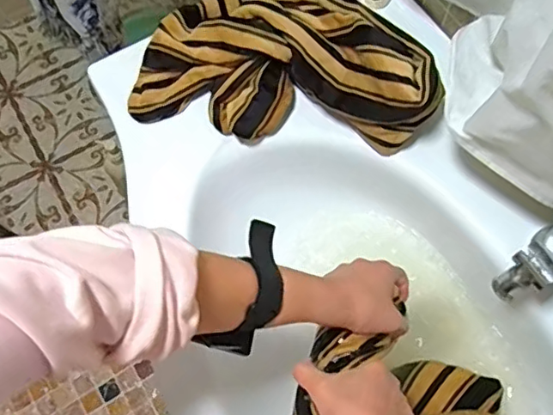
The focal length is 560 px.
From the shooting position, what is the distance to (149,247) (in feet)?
1.142

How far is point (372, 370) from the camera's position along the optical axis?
19.49 inches

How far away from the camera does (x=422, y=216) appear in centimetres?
72.7

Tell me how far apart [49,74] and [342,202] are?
1563 mm

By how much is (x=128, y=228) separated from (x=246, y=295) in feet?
0.331

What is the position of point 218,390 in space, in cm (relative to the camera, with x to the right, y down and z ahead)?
(-6.1, 19.2, 58.1)

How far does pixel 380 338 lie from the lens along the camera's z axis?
0.522 m

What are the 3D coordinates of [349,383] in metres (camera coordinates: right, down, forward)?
(0.063, 0.152, 0.478)

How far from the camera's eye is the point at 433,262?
28.75 inches

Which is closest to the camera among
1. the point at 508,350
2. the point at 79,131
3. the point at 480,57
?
the point at 480,57

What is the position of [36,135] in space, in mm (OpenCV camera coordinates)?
(-787, -236, 1835)

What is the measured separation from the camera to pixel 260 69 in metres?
0.660

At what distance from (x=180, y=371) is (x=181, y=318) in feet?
0.817

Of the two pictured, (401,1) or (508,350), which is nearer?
(508,350)

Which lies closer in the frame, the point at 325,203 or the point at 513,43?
the point at 513,43

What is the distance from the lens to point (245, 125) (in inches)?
26.24

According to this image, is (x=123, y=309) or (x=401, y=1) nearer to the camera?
(x=123, y=309)

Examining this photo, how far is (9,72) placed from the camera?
1.977 m

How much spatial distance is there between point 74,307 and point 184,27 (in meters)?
0.471

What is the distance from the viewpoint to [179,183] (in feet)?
2.509

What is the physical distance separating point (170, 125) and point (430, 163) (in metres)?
0.348

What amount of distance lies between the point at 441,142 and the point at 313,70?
181 mm

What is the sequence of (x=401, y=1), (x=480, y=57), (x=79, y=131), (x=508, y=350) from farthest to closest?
(x=79, y=131) > (x=401, y=1) > (x=508, y=350) > (x=480, y=57)
